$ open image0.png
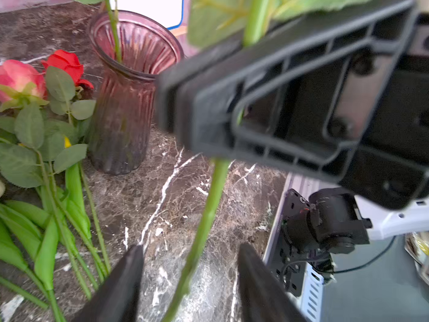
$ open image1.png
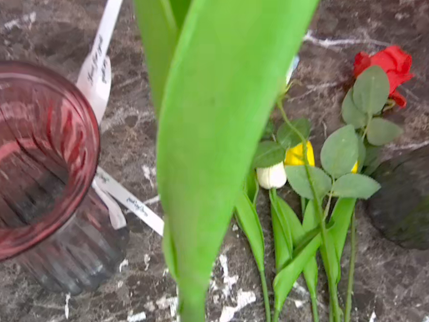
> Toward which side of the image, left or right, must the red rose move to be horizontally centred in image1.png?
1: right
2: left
2
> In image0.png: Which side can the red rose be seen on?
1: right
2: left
2
